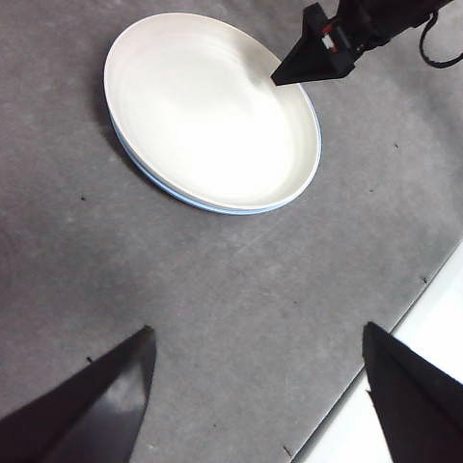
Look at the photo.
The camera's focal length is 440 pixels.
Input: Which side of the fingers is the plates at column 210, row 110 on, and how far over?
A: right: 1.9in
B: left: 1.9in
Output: B
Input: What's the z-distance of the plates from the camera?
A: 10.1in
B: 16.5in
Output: B
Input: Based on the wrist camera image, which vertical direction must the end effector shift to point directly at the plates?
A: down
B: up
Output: B
